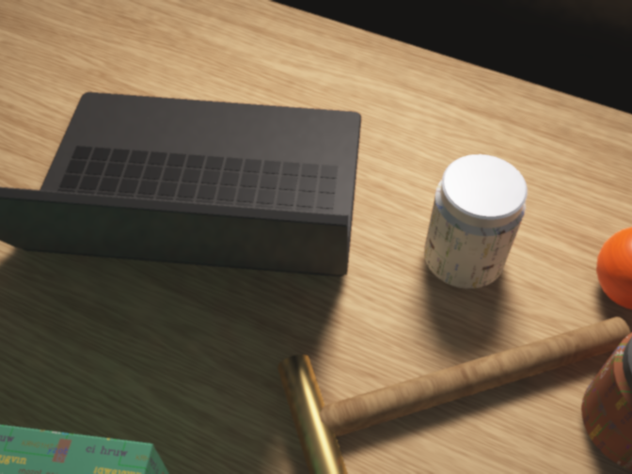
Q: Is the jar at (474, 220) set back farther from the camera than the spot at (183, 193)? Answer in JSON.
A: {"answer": false}
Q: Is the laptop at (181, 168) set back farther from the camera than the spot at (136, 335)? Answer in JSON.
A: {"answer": true}
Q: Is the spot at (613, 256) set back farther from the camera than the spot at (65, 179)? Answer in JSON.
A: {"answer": false}
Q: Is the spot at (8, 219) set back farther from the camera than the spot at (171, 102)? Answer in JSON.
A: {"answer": false}
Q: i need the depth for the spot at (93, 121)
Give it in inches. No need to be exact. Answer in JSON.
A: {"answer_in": 28}
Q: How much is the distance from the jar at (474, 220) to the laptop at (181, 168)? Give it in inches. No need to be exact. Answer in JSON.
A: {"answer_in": 12}
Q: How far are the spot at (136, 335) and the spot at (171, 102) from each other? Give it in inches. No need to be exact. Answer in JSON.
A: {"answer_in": 11}
